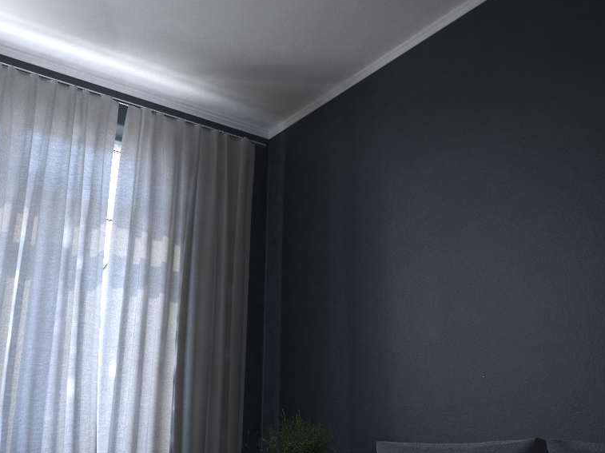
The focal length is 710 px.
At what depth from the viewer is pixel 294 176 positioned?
15.7 feet

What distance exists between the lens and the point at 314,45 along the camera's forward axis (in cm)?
412

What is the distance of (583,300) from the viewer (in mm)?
2865

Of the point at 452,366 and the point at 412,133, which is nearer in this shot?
the point at 452,366

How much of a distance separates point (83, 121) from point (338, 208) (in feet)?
5.21

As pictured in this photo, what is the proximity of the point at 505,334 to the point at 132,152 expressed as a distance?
2.41 meters

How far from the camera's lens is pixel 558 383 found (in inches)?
113

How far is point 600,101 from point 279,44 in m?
1.85

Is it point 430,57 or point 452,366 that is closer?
point 452,366

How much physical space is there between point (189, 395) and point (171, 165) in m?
1.40

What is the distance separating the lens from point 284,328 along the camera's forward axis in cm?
451

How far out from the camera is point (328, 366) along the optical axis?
408 cm

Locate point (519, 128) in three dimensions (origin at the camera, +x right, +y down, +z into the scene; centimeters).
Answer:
(100, -45, 330)

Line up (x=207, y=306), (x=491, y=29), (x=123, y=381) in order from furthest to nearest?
(x=207, y=306) > (x=123, y=381) > (x=491, y=29)

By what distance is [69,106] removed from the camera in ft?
13.3

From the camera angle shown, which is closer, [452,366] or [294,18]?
[452,366]

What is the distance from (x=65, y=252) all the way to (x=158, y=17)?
1385mm

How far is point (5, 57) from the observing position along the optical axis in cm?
412

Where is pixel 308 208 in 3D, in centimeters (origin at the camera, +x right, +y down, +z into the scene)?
(4, -11, 456)

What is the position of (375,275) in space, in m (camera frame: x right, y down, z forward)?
(0.40, 0.27, 3.91)

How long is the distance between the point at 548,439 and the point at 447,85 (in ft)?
6.30

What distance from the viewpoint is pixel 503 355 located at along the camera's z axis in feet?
10.2

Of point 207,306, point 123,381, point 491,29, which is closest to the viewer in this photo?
point 491,29
